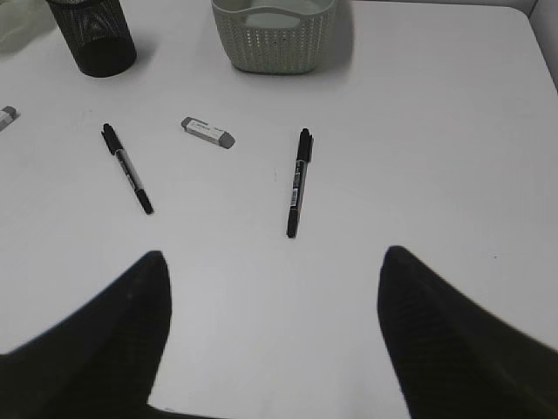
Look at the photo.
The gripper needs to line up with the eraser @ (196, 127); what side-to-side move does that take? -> The lateral move that lines the hand up with the eraser @ (196, 127) is 8.3 centimeters to the left.
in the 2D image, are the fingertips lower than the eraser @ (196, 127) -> Yes.
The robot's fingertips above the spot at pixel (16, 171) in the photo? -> No.
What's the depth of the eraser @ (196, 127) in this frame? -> Measured from the camera, the eraser @ (196, 127) is 48.0 centimeters away.
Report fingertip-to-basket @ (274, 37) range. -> The separation between the fingertips and the basket @ (274, 37) measures 42.2 centimeters.
